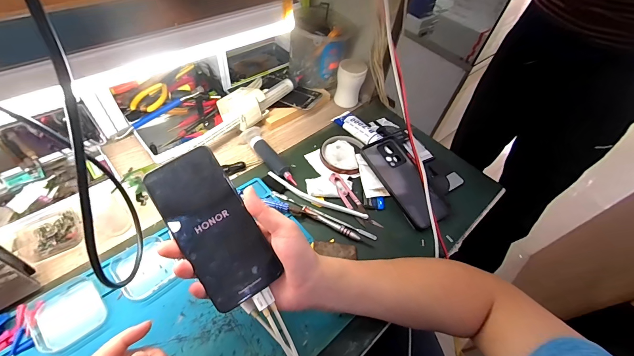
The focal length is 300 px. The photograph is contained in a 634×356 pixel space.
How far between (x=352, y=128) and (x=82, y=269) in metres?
0.450

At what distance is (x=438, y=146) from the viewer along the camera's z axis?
0.553 m

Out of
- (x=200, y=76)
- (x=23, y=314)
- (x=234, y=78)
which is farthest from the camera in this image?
(x=234, y=78)

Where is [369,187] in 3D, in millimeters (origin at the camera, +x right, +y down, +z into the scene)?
(84, 15, 476)

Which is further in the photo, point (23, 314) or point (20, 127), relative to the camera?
point (20, 127)

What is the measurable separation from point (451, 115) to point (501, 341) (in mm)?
989

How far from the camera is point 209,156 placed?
31.0cm

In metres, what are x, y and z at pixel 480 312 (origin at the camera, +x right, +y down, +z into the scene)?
(0.183, 0.151, 0.333)

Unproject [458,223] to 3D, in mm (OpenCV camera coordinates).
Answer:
(217, 70, 457)

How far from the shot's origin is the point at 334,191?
1.524ft

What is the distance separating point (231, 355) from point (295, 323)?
0.075 metres

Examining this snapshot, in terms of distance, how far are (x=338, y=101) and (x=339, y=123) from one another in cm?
7.1

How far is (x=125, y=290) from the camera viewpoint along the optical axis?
348mm

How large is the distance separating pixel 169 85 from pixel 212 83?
0.078 meters

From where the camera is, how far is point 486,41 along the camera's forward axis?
3.161 feet

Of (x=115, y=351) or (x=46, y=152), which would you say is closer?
(x=115, y=351)

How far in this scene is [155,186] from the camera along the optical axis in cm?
29.4

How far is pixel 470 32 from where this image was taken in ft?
3.136

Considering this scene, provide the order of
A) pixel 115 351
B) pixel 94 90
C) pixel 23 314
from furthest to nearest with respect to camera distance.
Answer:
pixel 94 90 → pixel 23 314 → pixel 115 351

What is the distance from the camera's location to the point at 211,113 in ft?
1.768

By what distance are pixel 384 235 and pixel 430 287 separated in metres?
0.114

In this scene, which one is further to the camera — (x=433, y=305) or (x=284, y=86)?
(x=284, y=86)

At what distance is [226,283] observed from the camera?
290 mm
